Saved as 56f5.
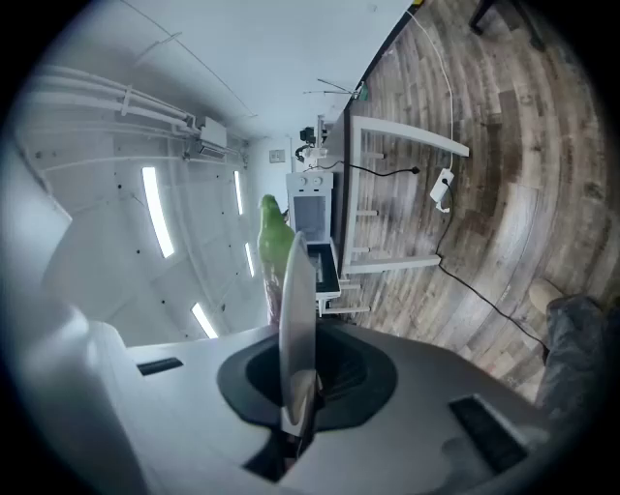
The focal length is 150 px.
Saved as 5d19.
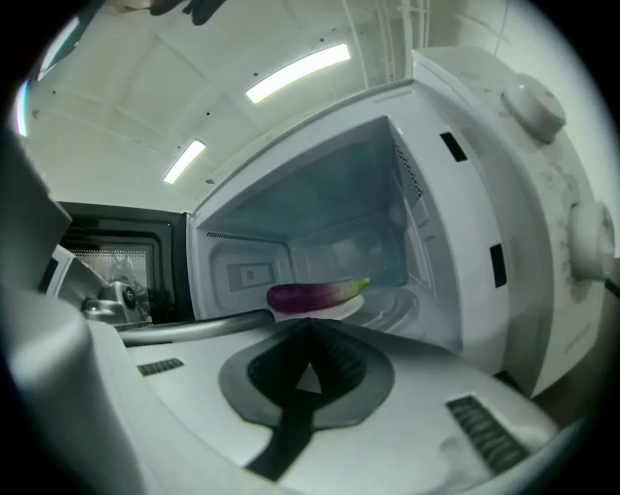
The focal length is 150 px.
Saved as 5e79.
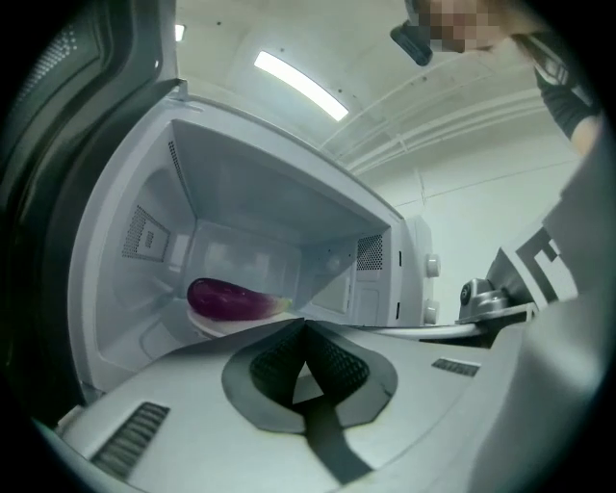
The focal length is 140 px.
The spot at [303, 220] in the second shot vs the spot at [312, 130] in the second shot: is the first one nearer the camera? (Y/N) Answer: N
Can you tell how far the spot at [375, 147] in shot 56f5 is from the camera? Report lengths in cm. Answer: Approximately 160 centimeters
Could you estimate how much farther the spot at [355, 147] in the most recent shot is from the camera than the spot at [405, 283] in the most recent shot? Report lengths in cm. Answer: Approximately 203 centimeters
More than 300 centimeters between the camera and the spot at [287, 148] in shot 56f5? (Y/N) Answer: Y
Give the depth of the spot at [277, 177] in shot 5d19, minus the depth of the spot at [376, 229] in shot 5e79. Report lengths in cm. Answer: -8 centimeters
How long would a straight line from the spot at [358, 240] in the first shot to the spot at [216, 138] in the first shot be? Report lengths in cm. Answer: Approximately 356 centimeters
